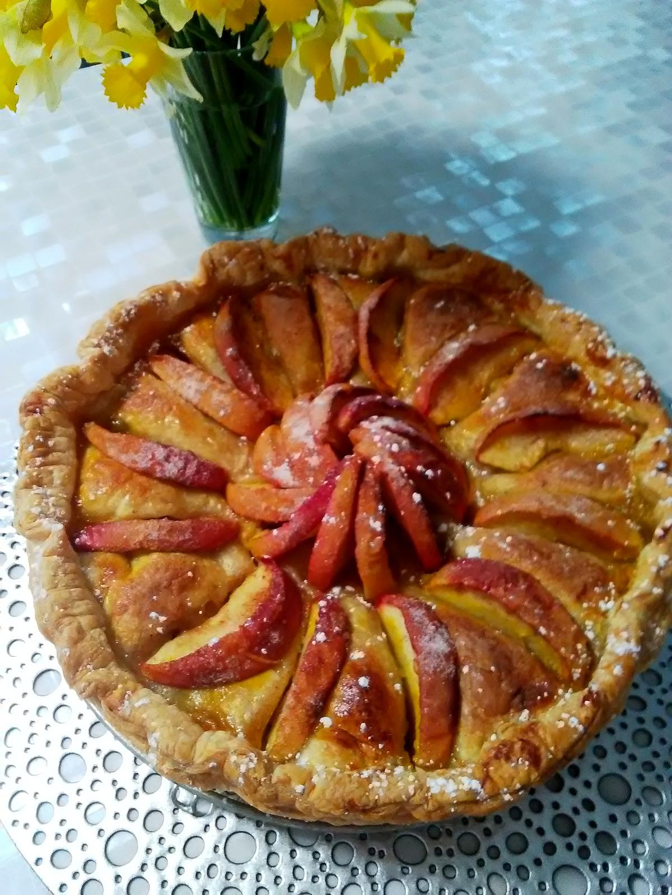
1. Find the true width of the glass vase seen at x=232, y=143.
0.073 meters
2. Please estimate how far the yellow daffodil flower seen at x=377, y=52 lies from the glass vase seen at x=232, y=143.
0.189 meters
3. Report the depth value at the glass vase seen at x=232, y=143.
0.856 meters
